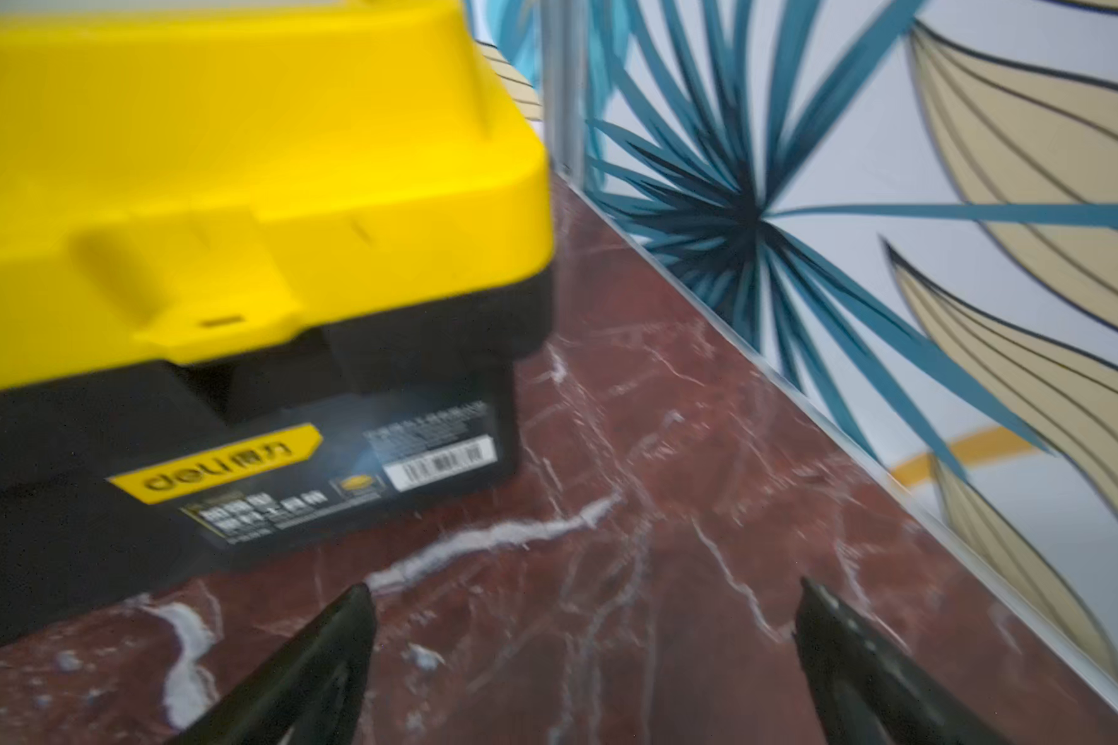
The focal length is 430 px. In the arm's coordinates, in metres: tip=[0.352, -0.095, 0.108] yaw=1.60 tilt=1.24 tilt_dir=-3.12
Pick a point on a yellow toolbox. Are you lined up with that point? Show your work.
Yellow toolbox: at (271, 215)
Where the gripper would land if lowered straight down: (578, 689)
Offset right in the picture ≈ -0.063 m
Offset up in the picture ≈ 0.045 m
Picture right, in the arm's axes = (cos(yaw), sin(yaw)) = (cos(1.60), sin(1.60)) = (-0.029, 1.000)
Picture up, in the arm's axes = (-sin(yaw), cos(yaw)) = (-1.000, -0.029)
Move = offset right × picture right + offset up × picture up = -0.063 × (-0.029, 1.000) + 0.045 × (-1.000, -0.029) = (-0.043, -0.064) m
New position = tip + move = (0.352, -0.095) + (-0.043, -0.064) = (0.309, -0.159) m
Distance to move = √((-0.043)² + (-0.064)²) = 0.077 m
Lined up (within 0.02 m)? 0.077 ≥ 0.02, so no
